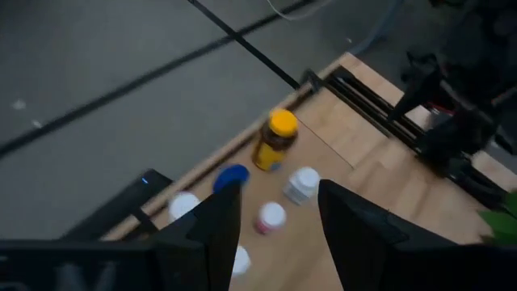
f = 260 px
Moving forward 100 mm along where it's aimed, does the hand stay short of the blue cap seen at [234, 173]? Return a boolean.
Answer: True
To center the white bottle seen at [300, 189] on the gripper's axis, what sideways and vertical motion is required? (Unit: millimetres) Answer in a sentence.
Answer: Move the gripper 61 mm to the right and 174 mm down.
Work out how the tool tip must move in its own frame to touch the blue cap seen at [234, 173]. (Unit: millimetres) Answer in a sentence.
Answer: Move 53 mm to the left, 131 mm down and 294 mm forward.
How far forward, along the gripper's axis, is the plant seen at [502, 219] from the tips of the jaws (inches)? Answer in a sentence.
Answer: The fingertips would draw even with the plant seen at [502, 219] after a forward move of 4.3 in.
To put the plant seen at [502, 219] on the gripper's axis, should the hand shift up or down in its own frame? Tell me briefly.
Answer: Go down.
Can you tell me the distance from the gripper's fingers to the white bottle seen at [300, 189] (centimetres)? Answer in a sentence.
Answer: Measured at the fingertips, my distance to the white bottle seen at [300, 189] is 36.9 cm.
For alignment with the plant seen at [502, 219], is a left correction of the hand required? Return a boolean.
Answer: False
